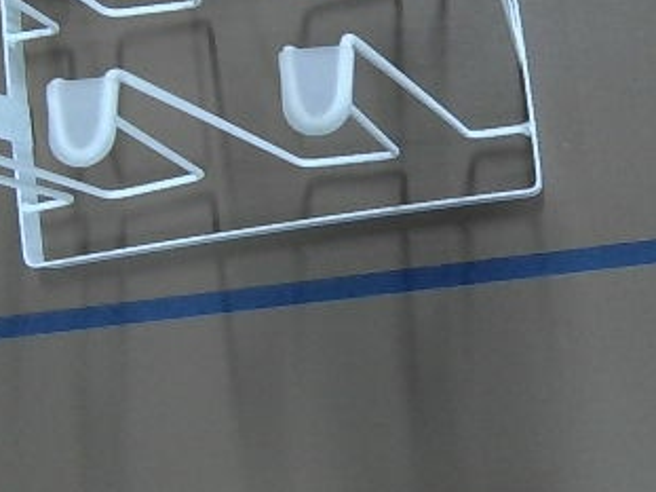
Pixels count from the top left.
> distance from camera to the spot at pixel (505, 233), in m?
Around 0.403 m
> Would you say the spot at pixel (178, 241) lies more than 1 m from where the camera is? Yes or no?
No
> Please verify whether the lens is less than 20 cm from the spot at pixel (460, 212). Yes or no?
No
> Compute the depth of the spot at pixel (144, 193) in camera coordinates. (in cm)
Around 44.5 cm
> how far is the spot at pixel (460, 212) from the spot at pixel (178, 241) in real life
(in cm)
Around 12.3 cm
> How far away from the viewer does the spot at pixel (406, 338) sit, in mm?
Around 412 mm
